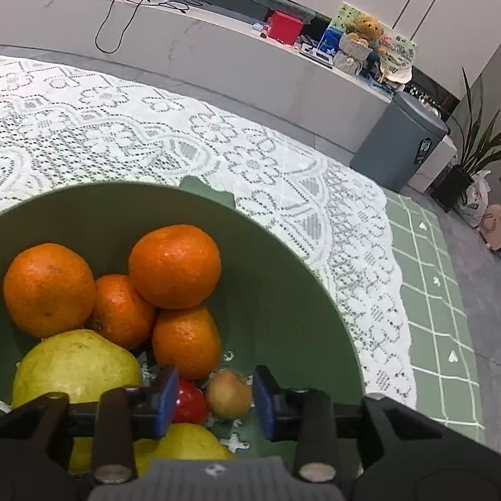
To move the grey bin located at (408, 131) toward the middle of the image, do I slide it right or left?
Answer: left
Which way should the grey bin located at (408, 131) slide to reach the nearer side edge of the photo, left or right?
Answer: right
